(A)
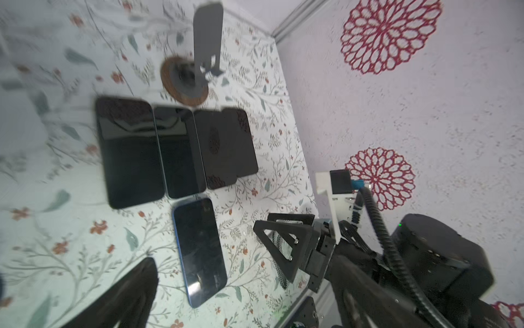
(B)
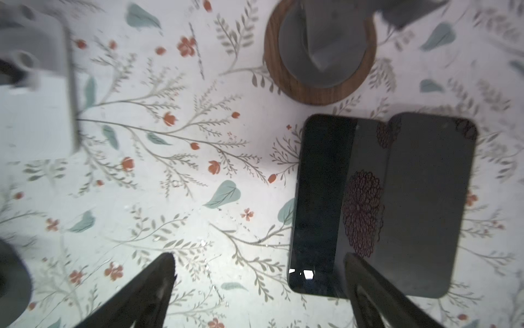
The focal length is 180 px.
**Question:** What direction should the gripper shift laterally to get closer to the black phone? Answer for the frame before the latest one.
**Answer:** left

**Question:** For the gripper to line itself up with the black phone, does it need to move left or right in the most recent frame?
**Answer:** right

